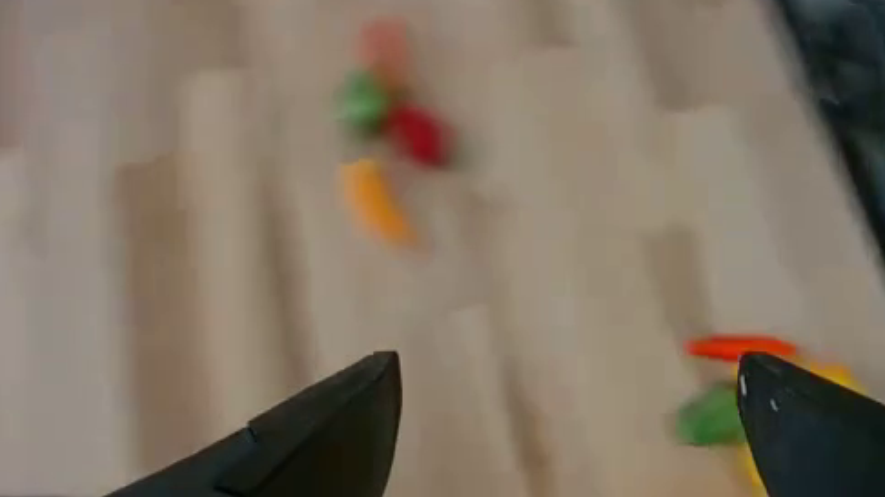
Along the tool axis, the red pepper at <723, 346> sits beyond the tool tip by 0.182 m.
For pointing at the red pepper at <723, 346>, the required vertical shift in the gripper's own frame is down.
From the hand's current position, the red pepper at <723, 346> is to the right.
